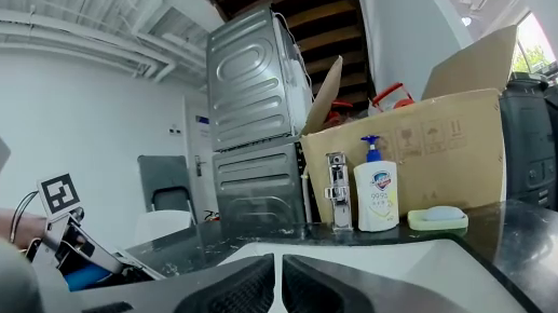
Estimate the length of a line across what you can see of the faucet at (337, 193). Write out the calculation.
True span: about 17.5 cm
Opposite edges: (334, 152), (340, 229)
Span in the image = sqrt((340 - 334)^2 + (229 - 152)^2) = 77 px
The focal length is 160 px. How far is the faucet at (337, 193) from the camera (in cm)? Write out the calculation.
Depth = focal length * true span / span in the image = 160 * 17.5 / 77 = 36.4 cm
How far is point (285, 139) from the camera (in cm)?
73.1
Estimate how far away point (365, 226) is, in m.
0.320
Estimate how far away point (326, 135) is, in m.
0.389
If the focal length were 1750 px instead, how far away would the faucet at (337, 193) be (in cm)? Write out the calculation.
Depth = focal length * true span / span in the image = 1750 * 17.5 / 77 = 397.7 cm
